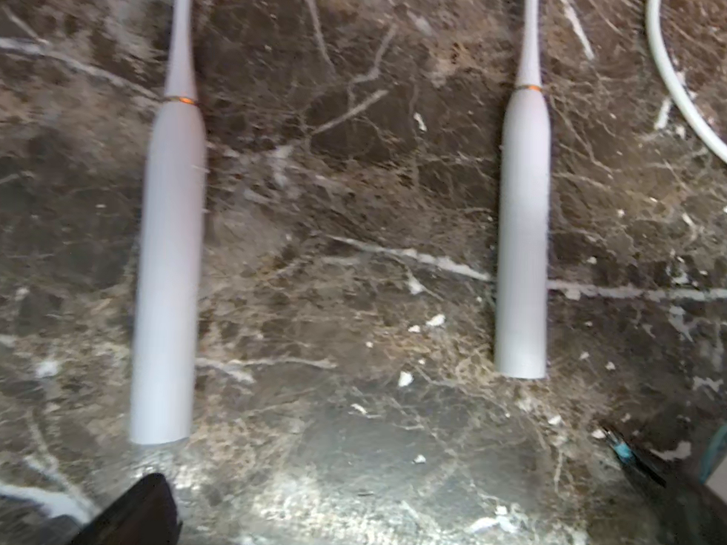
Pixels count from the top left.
Not the pixel distance, the real one: how far is the spot at pixel (x=457, y=301) from the spot at pixel (x=89, y=449), in m?
About 0.176 meters.
At what distance from the camera does the spot at pixel (x=536, y=415) appear, in m?
About 0.259 meters.
How far is the spot at pixel (x=201, y=125) from where the picture was taken, in m?
About 0.231 meters.
Can you tell how far the spot at pixel (x=89, y=449) is from the camera, in m?
About 0.238 meters.
Not the pixel distance, the real one: how far is the spot at pixel (x=532, y=204) from the spot at pixel (x=400, y=343), in m?
About 0.092 meters.
Depth of the spot at pixel (x=480, y=235) from the viewer, in m?
About 0.256 meters.
